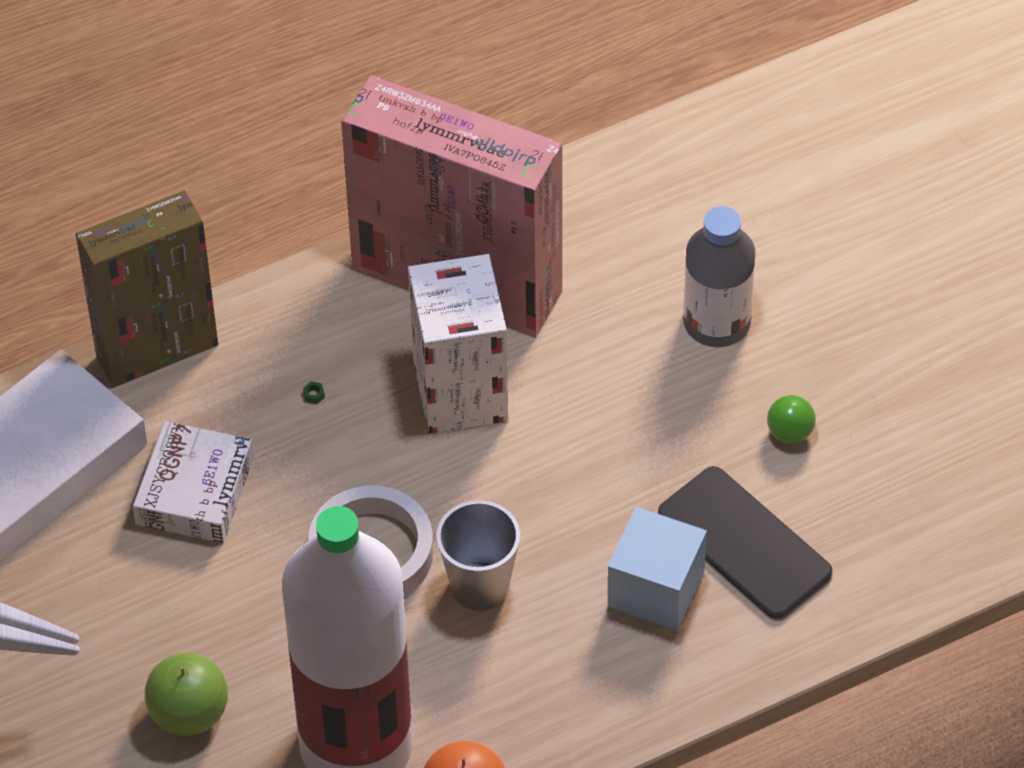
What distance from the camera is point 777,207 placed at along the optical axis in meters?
3.336

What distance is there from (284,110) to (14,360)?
0.440 m

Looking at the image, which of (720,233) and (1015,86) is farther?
(1015,86)

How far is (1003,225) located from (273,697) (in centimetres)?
75.7

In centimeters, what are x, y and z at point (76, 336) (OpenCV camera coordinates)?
(-46.8, -5.1, 421.6)

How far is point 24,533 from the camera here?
3141 millimetres

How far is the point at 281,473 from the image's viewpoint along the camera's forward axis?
3.185 meters

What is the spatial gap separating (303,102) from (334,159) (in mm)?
90

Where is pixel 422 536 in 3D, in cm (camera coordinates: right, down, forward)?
(-7.1, 12.1, 312.0)

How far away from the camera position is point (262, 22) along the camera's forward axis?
4.467 metres

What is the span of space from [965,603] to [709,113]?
1.753 feet

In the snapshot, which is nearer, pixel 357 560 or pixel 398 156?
pixel 357 560

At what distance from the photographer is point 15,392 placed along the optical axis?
10.467ft

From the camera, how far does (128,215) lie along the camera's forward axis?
122.98 inches

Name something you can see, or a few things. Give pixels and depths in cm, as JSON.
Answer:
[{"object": "block", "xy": [656, 568], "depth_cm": 305.8}, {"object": "bottle", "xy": [719, 280], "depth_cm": 317.6}]

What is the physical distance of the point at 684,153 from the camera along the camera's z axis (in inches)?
132.70

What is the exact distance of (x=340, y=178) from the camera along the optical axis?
4336mm

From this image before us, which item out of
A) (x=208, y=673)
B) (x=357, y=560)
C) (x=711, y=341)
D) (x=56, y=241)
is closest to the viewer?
(x=357, y=560)
